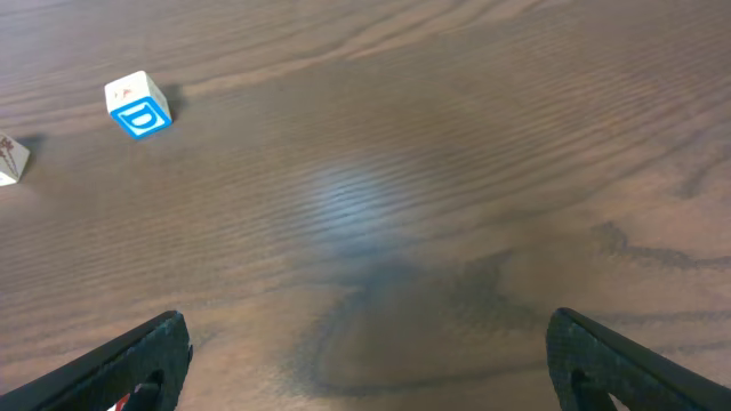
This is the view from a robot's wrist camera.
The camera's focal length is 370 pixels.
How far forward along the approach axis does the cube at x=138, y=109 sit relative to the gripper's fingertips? 185 mm.
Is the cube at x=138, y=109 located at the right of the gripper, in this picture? No.
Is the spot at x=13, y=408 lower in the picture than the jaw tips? Yes.
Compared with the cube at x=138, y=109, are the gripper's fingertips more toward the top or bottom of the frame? Bottom.
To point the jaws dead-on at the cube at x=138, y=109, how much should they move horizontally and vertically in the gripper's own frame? Left 155 mm, then up 25 mm.
